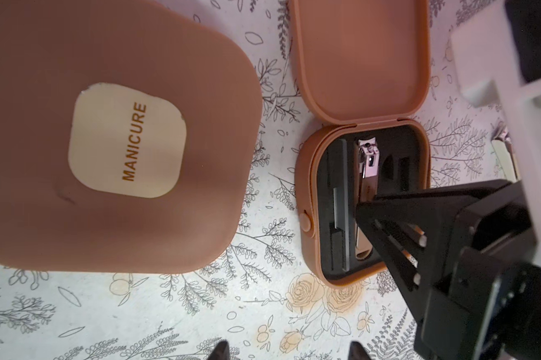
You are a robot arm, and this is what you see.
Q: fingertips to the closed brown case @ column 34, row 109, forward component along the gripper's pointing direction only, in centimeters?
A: approx. 3.6 centimeters
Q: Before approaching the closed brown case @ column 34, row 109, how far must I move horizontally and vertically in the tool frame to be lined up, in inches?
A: left 3.5 inches, up 2.7 inches
